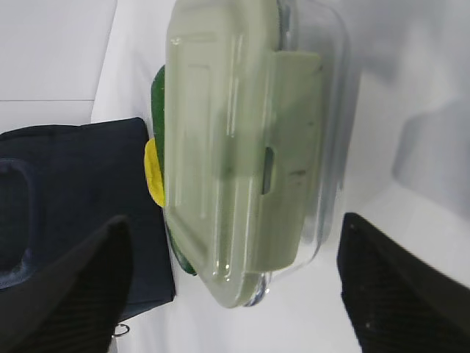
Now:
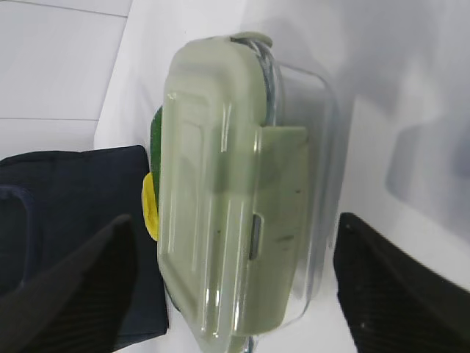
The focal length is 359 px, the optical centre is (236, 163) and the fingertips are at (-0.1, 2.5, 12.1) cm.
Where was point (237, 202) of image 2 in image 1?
[249, 137]
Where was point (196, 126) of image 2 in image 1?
[203, 67]
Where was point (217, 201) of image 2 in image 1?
[228, 140]
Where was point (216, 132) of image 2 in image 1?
[225, 68]
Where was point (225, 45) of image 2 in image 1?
out of view
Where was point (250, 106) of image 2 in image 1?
[263, 28]
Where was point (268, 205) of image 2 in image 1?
[281, 138]
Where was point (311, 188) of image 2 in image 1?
[323, 123]
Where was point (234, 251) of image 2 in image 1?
[246, 186]
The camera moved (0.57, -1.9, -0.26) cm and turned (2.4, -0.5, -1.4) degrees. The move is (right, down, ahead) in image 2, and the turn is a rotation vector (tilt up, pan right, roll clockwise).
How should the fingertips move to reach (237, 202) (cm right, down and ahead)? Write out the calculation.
Match in image 1: (249, 137)
Lens distortion: small
Corrected for the turn = (249, 137) rotated by (-2.4, 0.5, 1.4) degrees = (253, 152)
Parallax in y = 152 - 202 = -50 px
Pixels from centre = 152 - 163 = -11 px
Depth = (focal length * move down - pixels from centre * move ahead) / parallax = (359 * (-1.9) - (-11) * (-0.26)) / (-50) = (-682.1 - 2.86) / (-50) = -684.96 / (-50) = 13.7 cm
Right of the camera = (x - centre x) * depth / focal length = (237 - 236) * 13.7 / 359 = 0.0 cm
Down from the camera = (y - centre y) * depth / focal length = (202 - 163) * 13.7 / 359 = 1.5 cm
From the fingertips = (right, down, depth) - fingertips = (0.0, 1.5, 13.7) - (-0.1, 2.5, 12.1) = (0.1, -1.0, 1.6) cm
Would the fingertips close on that exact spot? no
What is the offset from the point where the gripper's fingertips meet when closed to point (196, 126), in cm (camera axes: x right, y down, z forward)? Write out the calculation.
Match in image 1: (203, 67)
Lens distortion: small
Corrected for the turn = (203, 67) rotated by (-2.4, 0.5, 1.4) degrees = (209, 82)
Parallax in y = 82 - 126 = -44 px
Pixels from centre = 82 - 163 = -81 px
Depth = (focal length * move down - pixels from centre * move ahead) / parallax = (359 * (-1.9) - (-81) * (-0.26)) / (-44) = (-682.1 - 21.06) / (-44) = -703.16 / (-44) = 16.0 cm
Right of the camera = (x - centre x) * depth / focal length = (196 - 236) * 16.0 / 359 = -1.8 cm
Down from the camera = (y - centre y) * depth / focal length = (126 - 163) * 16.0 / 359 = -1.6 cm
From the fingertips = (right, down, depth) - fingertips = (-1.8, -1.6, 16.0) - (-0.1, 2.5, 12.1) = (-1.7, -4.1, 3.9) cm
Would the fingertips close on that exact spot? no
